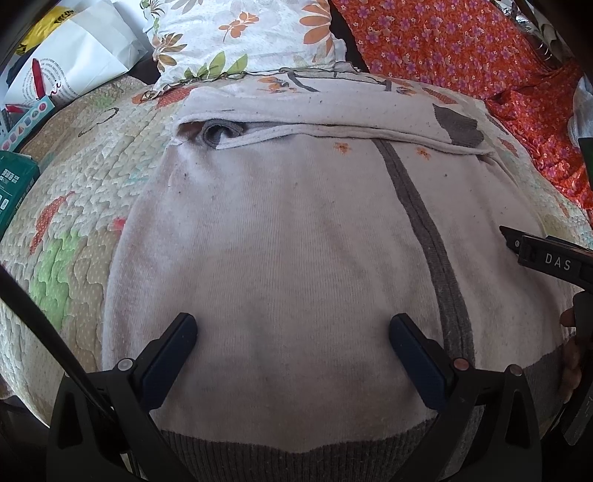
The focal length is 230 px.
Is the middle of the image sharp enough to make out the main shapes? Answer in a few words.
Yes, clear enough.
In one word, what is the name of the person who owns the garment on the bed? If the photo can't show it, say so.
Unknown
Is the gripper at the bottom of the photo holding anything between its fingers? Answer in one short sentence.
No, its fingers are open and not gripping anything.
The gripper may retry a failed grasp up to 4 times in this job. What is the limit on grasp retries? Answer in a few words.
4 times
Looking at this photo, what's the depth of the point at (181,117)?
The depth is 17.4 cm.
Find the distance between the pale sweater located at (282,237) and the camera.
About 13.0 cm from the camera.
